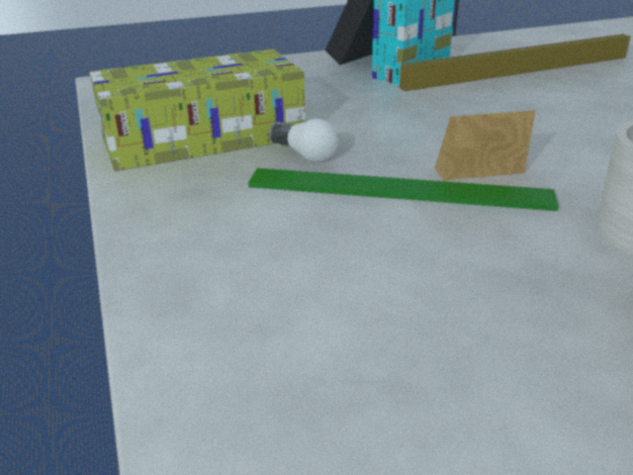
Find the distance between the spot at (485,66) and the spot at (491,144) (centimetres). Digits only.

23

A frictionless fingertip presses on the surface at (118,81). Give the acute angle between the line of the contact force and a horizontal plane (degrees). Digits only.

90

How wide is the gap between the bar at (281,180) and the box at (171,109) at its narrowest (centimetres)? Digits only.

4

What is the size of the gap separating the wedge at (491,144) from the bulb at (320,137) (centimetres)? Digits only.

7

